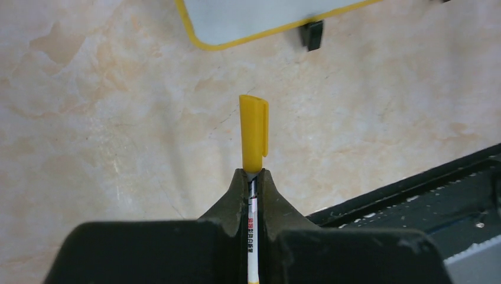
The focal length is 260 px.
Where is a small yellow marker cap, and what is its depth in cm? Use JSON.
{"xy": [253, 105], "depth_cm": 12.5}
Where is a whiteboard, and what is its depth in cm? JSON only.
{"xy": [225, 22], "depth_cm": 19.8}
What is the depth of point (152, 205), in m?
0.26
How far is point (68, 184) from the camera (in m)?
0.24
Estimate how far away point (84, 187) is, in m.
0.24
